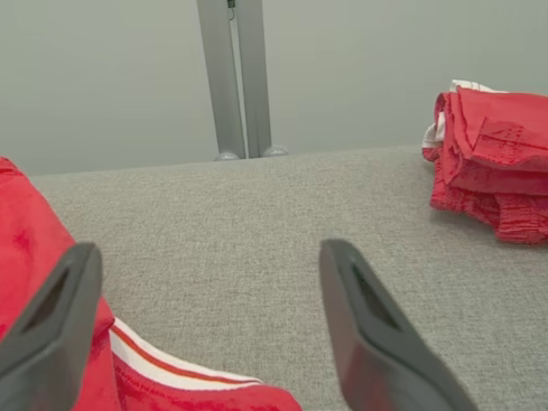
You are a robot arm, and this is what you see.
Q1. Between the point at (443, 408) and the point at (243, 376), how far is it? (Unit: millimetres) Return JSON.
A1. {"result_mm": 178}

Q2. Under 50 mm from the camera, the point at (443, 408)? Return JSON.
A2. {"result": false}

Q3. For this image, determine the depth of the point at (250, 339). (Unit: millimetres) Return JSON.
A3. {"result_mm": 261}

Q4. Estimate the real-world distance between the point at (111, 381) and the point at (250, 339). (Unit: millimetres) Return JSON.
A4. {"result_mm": 75}

